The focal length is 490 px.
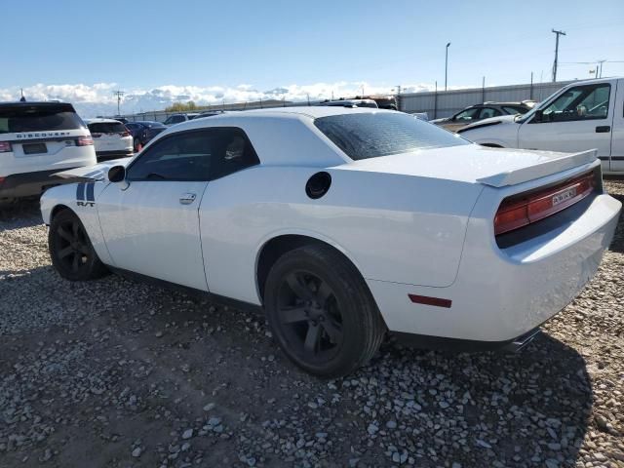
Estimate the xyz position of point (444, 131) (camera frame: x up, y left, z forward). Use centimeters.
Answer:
(81, -103, 386)

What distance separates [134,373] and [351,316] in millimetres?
1474

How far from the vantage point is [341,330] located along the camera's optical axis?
2.72 meters

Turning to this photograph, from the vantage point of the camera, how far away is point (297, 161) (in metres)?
2.89

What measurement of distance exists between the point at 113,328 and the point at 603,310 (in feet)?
12.0

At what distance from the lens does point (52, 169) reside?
25.2 ft

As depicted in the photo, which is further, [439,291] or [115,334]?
[115,334]

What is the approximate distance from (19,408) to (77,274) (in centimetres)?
209

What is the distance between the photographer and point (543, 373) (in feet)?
9.35

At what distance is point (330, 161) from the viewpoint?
2.78m

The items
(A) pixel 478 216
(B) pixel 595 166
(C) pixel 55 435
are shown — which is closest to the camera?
(A) pixel 478 216

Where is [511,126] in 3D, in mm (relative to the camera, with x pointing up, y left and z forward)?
(1668, -3086, 7621)

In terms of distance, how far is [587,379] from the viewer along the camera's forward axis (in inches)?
110

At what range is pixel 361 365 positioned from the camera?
273 cm

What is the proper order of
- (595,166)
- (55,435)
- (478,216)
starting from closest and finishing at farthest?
(478,216) < (55,435) < (595,166)

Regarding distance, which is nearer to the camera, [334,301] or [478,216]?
[478,216]

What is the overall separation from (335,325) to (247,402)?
0.65 meters

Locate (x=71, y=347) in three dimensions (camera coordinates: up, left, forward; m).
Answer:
(-0.80, 1.69, 3.46)

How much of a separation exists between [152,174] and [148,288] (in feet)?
4.02

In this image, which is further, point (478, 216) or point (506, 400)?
point (506, 400)

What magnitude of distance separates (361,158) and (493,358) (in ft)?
4.84

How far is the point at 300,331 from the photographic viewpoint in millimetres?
3057

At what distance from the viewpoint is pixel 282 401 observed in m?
2.73
